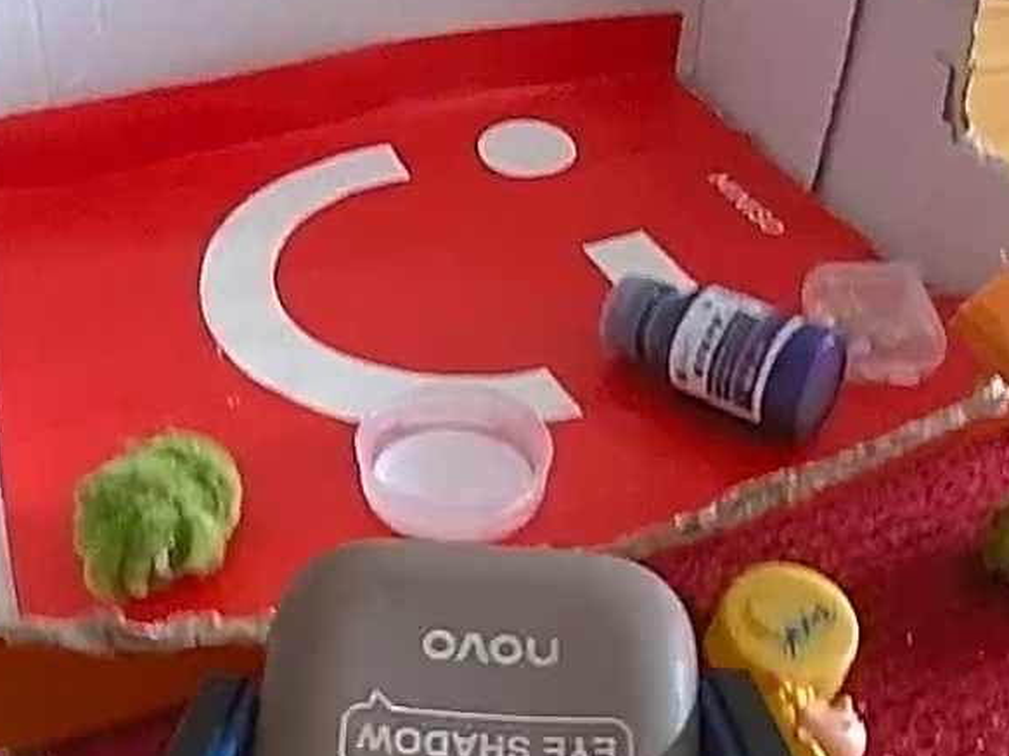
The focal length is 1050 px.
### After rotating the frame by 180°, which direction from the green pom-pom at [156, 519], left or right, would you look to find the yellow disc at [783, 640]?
left

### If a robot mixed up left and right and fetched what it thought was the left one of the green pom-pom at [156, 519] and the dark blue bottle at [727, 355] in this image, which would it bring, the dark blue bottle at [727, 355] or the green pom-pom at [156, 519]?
the dark blue bottle

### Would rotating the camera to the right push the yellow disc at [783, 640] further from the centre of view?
no

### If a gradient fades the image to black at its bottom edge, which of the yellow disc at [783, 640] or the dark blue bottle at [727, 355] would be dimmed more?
the yellow disc

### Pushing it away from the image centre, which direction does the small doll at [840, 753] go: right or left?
right

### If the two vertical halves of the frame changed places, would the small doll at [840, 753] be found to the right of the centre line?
no

